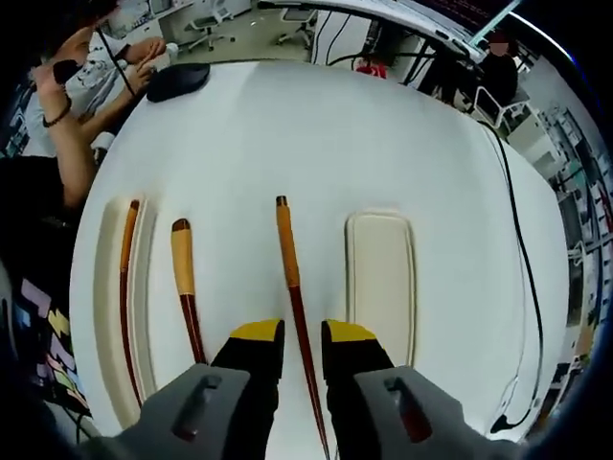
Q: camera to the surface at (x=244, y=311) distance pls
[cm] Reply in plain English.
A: The depth of the surface at (x=244, y=311) is 12.2 centimetres.
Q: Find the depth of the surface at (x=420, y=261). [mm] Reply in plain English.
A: The z-distance from the camera to the surface at (x=420, y=261) is 141 millimetres.
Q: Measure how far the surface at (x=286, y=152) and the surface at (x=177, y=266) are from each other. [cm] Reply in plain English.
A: As the crow flies, the surface at (x=286, y=152) to the surface at (x=177, y=266) is 12.3 centimetres.
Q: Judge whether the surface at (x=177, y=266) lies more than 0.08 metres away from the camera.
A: Yes.
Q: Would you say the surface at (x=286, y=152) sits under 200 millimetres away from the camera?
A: Yes.
